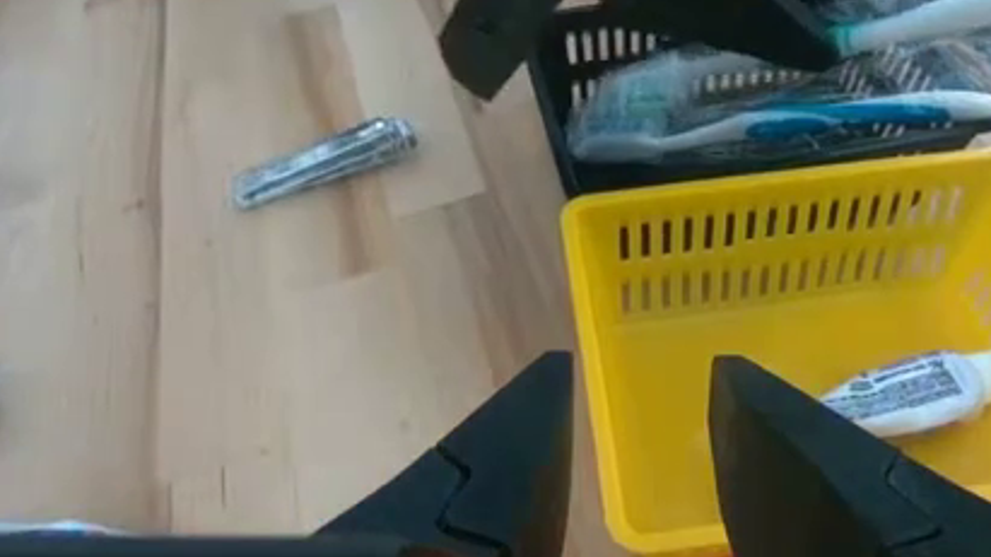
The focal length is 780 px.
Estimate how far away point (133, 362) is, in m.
0.278
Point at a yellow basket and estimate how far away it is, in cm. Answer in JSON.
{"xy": [837, 268], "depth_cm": 27.6}
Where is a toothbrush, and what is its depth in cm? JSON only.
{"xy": [943, 107], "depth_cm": 26.8}
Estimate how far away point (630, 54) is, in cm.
33.4
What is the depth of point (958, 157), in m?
0.251
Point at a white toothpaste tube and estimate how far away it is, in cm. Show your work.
Pixel: (922, 391)
Edges: (915, 359), (935, 428)
Size in the image = √((935 - 915)² + (428 - 359)²) = 72 px
Physical size ≈ 2.1 cm
Distance = focal length · physical size / size in the image = 780 · 2.1 / 72 = 22.8 cm
